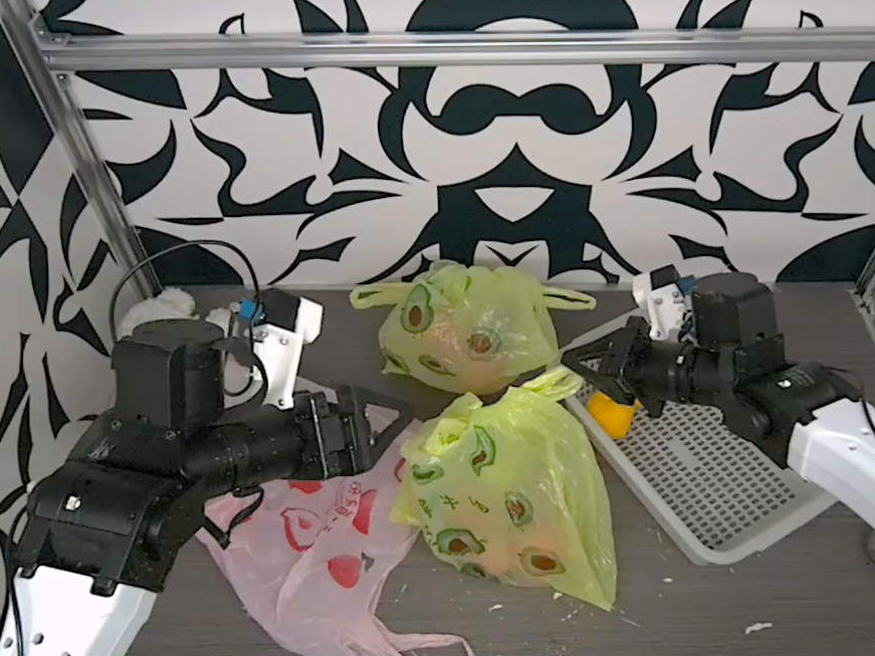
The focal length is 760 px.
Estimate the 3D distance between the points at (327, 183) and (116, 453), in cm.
71.1
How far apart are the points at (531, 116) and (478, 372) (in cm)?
35.7
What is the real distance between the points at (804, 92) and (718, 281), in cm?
52.0
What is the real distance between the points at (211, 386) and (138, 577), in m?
0.127
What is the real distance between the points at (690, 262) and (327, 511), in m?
0.699
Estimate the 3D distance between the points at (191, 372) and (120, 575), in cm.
12.9
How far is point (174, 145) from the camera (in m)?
1.062
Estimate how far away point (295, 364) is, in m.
0.577
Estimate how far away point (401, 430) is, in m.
0.603
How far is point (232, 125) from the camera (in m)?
1.042
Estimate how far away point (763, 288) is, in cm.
62.5
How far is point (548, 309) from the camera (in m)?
1.007
